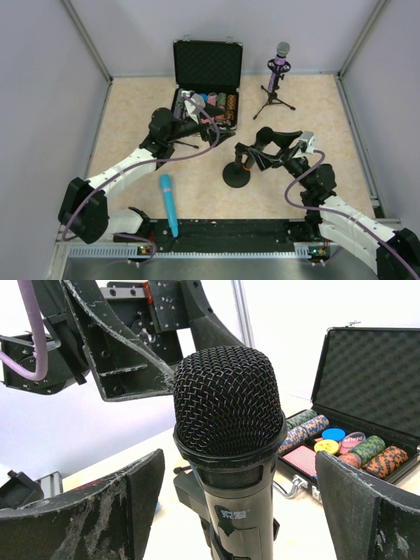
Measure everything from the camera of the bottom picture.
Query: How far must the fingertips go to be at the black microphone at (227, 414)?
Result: Around 6.4 cm, I'd say.
